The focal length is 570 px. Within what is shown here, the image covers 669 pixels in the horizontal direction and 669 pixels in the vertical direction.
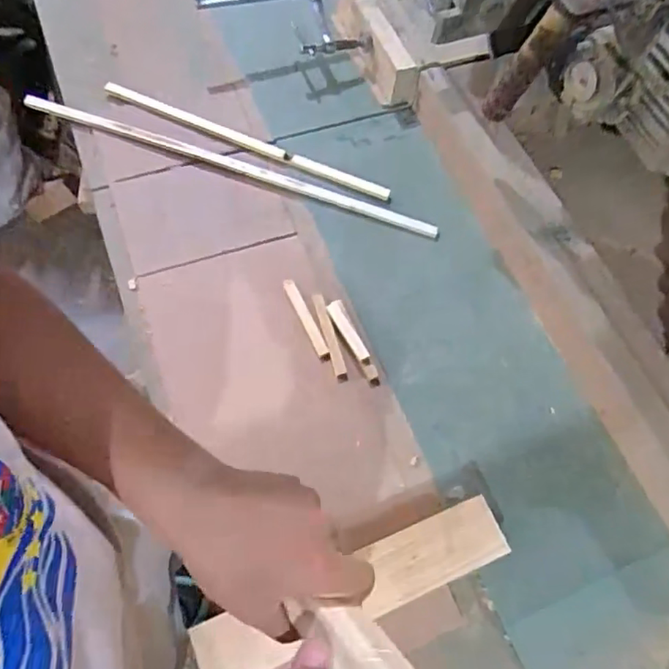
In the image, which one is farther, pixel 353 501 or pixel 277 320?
pixel 277 320

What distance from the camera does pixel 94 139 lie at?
79.8cm

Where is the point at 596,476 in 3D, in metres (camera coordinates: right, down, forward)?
(0.274, 0.149, 0.598)

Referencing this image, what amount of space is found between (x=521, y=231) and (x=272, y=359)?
34.0cm

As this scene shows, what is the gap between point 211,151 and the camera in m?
0.78

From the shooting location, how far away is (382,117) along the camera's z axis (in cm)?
81.2

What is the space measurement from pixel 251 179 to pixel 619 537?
23.79 inches

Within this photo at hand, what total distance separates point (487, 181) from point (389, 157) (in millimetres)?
142

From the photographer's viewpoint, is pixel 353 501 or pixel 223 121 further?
pixel 223 121

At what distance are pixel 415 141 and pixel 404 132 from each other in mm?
23

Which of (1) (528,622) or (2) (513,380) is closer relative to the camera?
(1) (528,622)

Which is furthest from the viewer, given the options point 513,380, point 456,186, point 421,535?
point 456,186

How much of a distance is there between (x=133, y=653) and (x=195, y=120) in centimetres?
65.7

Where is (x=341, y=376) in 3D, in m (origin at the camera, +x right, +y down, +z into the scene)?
(0.008, 0.049, 0.657)

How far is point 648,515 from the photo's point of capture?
593 mm

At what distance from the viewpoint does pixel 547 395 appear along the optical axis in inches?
24.97

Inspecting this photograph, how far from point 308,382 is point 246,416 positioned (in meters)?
0.08

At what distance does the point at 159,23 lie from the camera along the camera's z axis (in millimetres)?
829

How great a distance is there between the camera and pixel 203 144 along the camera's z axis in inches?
30.89

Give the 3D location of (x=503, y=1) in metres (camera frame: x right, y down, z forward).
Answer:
(0.199, -0.392, 0.675)

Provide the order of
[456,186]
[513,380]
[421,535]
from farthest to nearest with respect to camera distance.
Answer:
[456,186], [513,380], [421,535]

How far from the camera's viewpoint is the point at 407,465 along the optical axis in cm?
61.8

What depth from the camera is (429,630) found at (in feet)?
1.84
